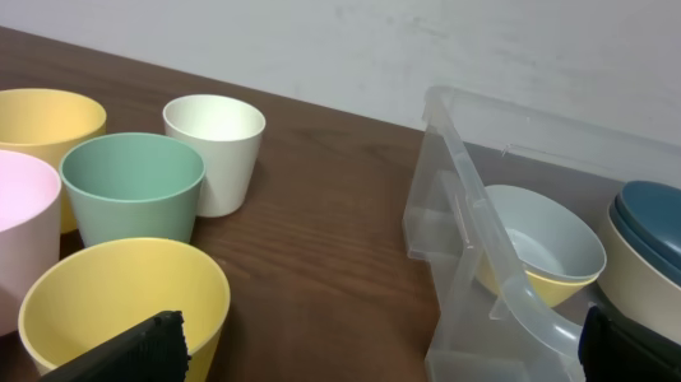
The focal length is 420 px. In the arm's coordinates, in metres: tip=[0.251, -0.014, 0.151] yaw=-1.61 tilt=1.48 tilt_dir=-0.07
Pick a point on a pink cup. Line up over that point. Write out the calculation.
Pink cup: pixel (3, 234)
Going straight down, the gripper lands: below the image
Gap right in the image: about -0.149 m
Gap up in the image: about 0.082 m
Image right, in the arm's axes = (cos(yaw), sin(yaw)) = (cos(-1.61), sin(-1.61)) = (-0.039, -0.999)
Image up, in the arm's axes = (-sin(yaw), cos(yaw)) = (0.999, -0.039)
Move = gap right * image right + gap up * image up = -0.149 * (-0.039, -0.999) + 0.082 * (0.999, -0.039) = (0.088, 0.146) m
Goal = tip + move = (0.251, -0.014) + (0.088, 0.146) = (0.339, 0.132) m
Distance to move = sqrt(0.088^2 + 0.146^2) = 0.170 m
Already lined up (within 0.02 m)? 0.170 >= 0.02, so no
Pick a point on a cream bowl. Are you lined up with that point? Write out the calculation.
Cream bowl: pixel (659, 290)
Going straight down, the gripper lands: below the image
Gap right in the image: about 0.256 m
Gap up in the image: about 0.163 m
Image right, in the arm's axes = (cos(yaw), sin(yaw)) = (cos(-1.61), sin(-1.61)) = (-0.039, -0.999)
Image up, in the arm's axes = (-sin(yaw), cos(yaw)) = (0.999, -0.039)
Move = gap right * image right + gap up * image up = 0.256 * (-0.039, -0.999) + 0.163 * (0.999, -0.039) = (0.153, -0.262) m
Goal = tip + move = (0.251, -0.014) + (0.153, -0.262) = (0.404, -0.276) m
Distance to move = sqrt(0.153^2 + (-0.262)^2) = 0.303 m
Lined up (within 0.02 m)? 0.303 >= 0.02, so no
